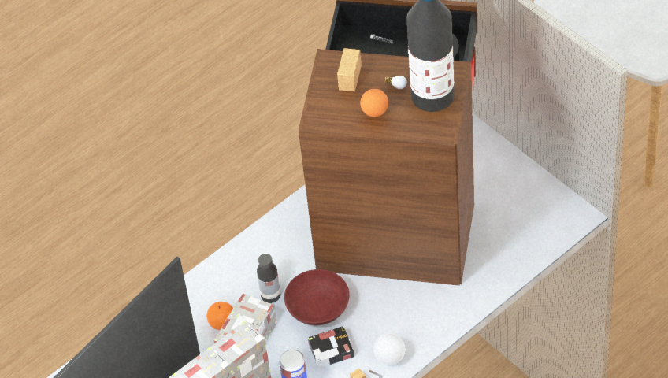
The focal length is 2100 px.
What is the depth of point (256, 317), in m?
4.468
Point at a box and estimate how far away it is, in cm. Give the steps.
Location: (331, 346)
Edge pixels: (312, 353), (349, 341)
Span in the image = sqrt((349 - 312)**2 + (353 - 341)**2) = 39 px
True span ~ 8.2 cm
Distance = focal length * true span / span in the image = 2100 * 8.2 / 39 = 441.5 cm
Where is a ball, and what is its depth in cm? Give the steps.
Location: (389, 349)
Edge pixels: (389, 334), (389, 365)
Span in the image = 365 - 334 = 31 px
True span ~ 6.4 cm
Distance = focal length * true span / span in the image = 2100 * 6.4 / 31 = 433.5 cm
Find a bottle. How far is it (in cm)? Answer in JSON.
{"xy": [268, 279], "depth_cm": 450.5}
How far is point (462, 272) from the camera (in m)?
4.578
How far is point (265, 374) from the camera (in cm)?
425.5
